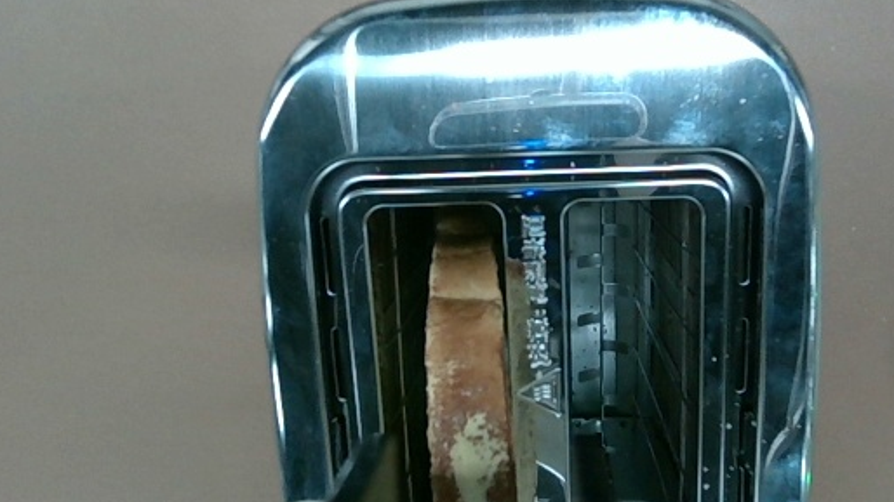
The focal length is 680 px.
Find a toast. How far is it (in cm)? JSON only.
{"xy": [468, 435], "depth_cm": 13.9}
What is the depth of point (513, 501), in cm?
13.9
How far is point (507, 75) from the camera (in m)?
0.165
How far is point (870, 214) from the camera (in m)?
0.354
